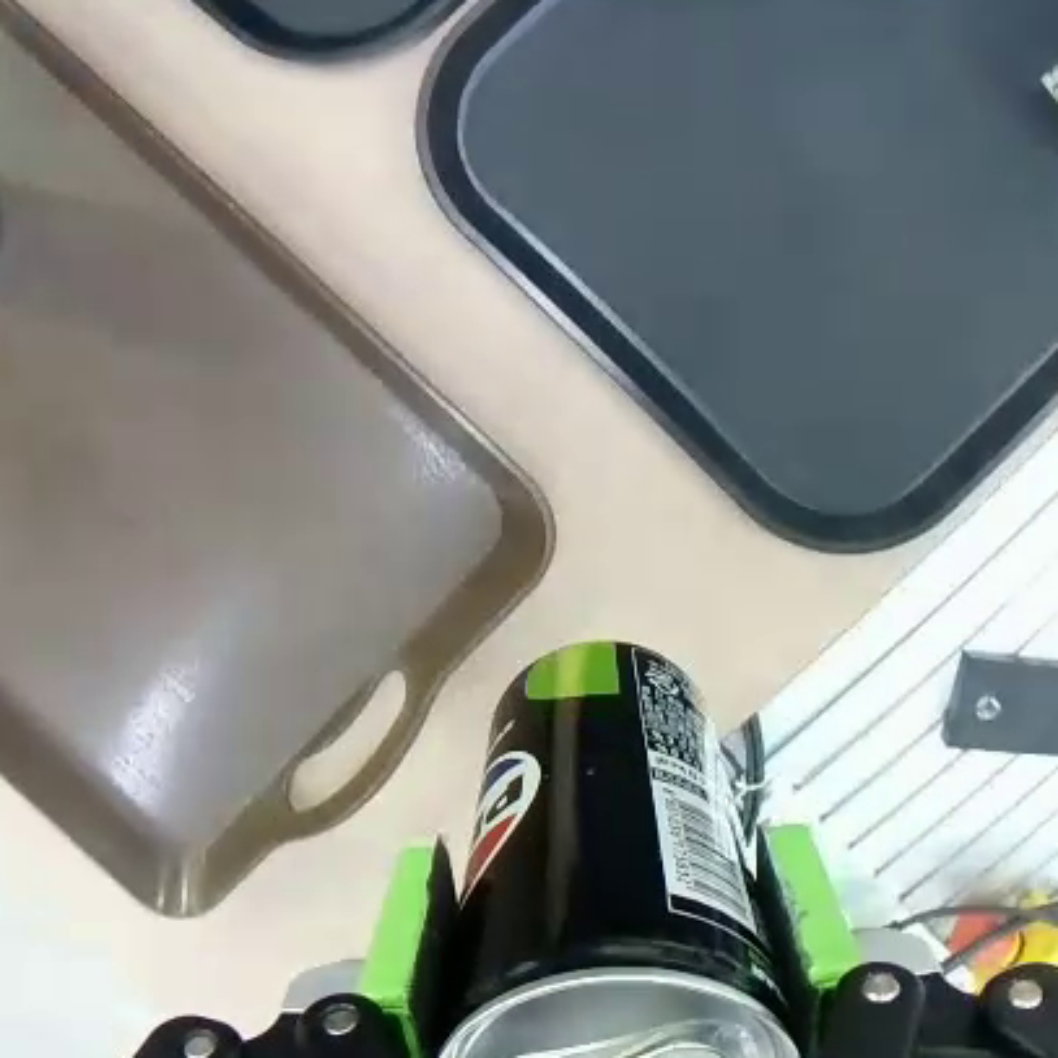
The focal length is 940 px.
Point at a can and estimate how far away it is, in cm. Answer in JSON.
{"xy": [617, 1054], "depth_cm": 10.4}
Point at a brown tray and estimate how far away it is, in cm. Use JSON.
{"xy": [120, 484], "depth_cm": 36.8}
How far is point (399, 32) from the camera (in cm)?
30.3
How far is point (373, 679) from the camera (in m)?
0.397
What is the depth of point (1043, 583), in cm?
53.2
